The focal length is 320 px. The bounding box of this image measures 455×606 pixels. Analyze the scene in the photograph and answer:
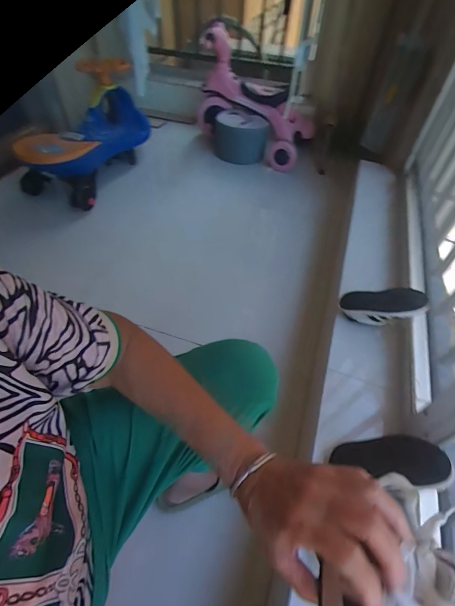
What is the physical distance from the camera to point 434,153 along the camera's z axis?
1.090 meters

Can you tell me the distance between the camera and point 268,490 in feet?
0.899

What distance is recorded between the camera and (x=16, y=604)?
0.224m

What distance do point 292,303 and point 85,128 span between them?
1.575m

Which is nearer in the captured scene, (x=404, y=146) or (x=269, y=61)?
(x=404, y=146)

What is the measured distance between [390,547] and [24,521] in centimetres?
26.6

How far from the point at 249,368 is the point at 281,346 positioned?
6.293 ft

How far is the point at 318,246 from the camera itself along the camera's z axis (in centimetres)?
179.7

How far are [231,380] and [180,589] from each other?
514 mm

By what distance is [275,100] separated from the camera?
1631 mm

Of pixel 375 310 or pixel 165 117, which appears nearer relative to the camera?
pixel 375 310

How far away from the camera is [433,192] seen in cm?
101.8

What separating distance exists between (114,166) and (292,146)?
960mm

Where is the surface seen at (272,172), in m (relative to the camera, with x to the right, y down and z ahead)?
(0.240, -0.700, 1.725)

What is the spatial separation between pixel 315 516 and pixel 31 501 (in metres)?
0.220

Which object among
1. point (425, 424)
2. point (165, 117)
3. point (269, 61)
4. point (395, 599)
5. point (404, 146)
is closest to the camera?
point (395, 599)

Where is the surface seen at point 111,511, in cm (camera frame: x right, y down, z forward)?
(-14.0, 25.2, 39.0)

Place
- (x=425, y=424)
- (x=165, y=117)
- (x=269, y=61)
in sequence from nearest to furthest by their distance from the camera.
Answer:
1. (x=425, y=424)
2. (x=269, y=61)
3. (x=165, y=117)

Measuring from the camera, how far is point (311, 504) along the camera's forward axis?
0.241m

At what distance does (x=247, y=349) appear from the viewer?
46.4 cm

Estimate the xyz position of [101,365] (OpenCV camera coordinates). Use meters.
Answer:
(-0.129, 0.065, 0.333)

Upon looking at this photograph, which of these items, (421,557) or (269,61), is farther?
(269,61)

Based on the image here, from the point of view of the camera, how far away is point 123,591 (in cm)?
63.6
